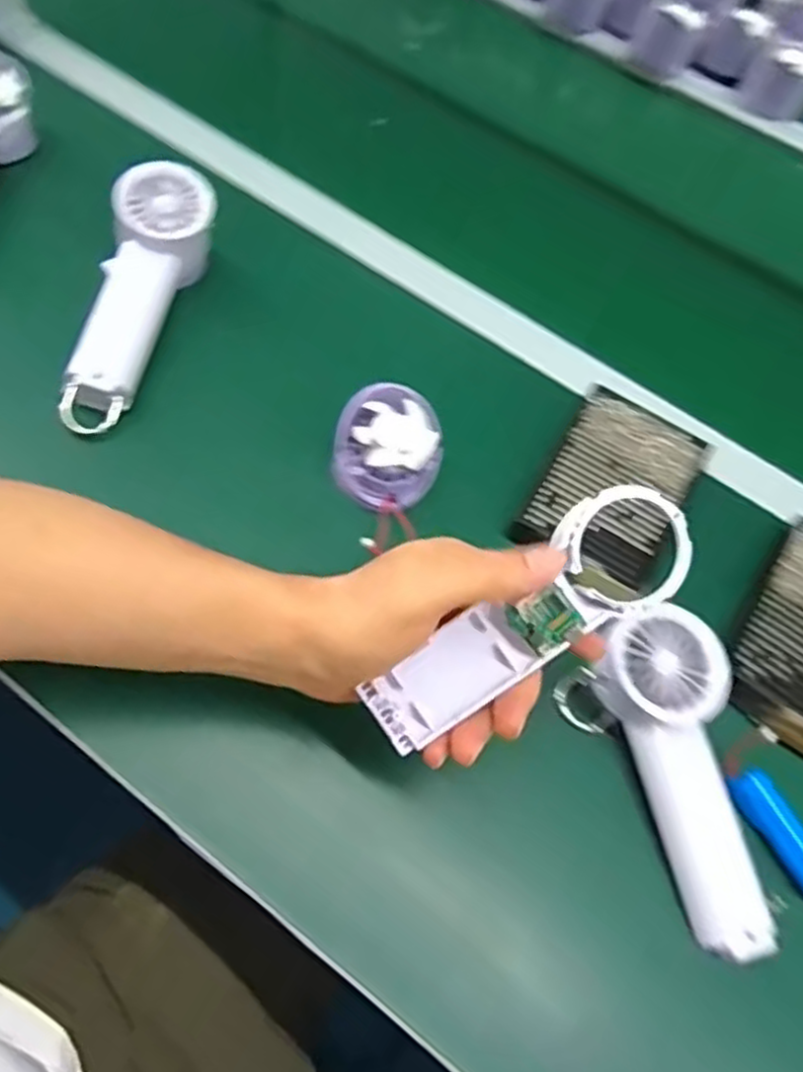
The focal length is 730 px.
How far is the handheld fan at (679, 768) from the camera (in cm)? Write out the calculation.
Edge pixels: (636, 612), (774, 954)
Physical size ≈ 19.6 cm
Apparent size = √((774 - 636)² + (954 - 612)²) = 369 px
Depth = focal length · physical size / apparent size = 730 · 19.6 / 369 = 38.8 cm
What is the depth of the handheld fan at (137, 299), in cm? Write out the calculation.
Edge pixels: (175, 162), (102, 435)
Physical size ≈ 19.3 cm
Apparent size = √((175 - 102)² + (435 - 162)²) = 283 px
Depth = focal length · physical size / apparent size = 730 · 19.3 / 283 = 49.8 cm
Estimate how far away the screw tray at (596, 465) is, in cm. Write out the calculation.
Edge pixels: (672, 424), (581, 581)
Physical size ≈ 11.9 cm
Apparent size = √((672 - 581)² + (581 - 424)²) = 181 px
Depth = focal length · physical size / apparent size = 730 · 11.9 / 181 = 48.0 cm
